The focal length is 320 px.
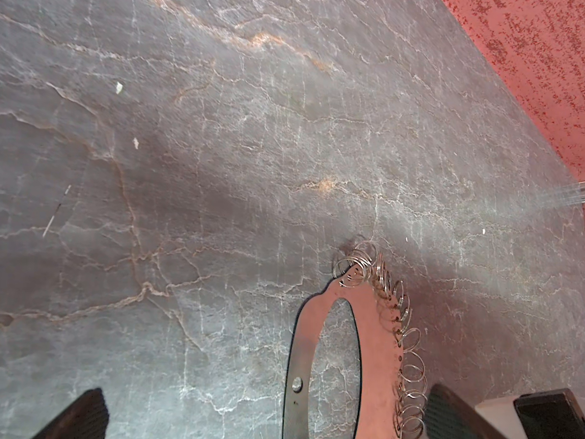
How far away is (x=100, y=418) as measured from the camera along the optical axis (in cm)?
8.8

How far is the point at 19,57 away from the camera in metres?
0.141

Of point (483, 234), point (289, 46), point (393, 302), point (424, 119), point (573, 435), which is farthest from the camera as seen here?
point (483, 234)

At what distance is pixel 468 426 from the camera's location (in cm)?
8.0

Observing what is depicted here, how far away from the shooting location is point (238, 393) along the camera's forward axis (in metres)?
0.183

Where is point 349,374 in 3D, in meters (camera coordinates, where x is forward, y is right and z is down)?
(0.241, 0.040, 0.105)

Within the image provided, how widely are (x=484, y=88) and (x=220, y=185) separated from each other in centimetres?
48.5

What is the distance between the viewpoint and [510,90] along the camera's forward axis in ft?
2.034

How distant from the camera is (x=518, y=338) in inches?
17.30

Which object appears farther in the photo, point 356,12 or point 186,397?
point 356,12

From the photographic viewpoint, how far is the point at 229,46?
22.1cm

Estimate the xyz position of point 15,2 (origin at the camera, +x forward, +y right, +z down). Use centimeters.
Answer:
(14.3, -13.1, -9.6)

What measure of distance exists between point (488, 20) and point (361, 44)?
315 millimetres

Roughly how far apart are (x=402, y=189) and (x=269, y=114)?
6.26 inches

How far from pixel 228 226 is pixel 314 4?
0.688 ft

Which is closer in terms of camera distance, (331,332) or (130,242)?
(130,242)

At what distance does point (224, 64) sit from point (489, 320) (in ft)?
1.266

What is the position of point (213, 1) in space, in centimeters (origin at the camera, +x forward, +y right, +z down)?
(21.8, -5.4, -13.9)

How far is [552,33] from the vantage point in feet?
1.687

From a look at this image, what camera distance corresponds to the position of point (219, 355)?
0.180 metres

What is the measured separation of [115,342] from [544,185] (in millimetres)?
712

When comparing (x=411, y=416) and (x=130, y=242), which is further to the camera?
(x=411, y=416)

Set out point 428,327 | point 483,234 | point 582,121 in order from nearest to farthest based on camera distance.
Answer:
point 428,327 < point 483,234 < point 582,121
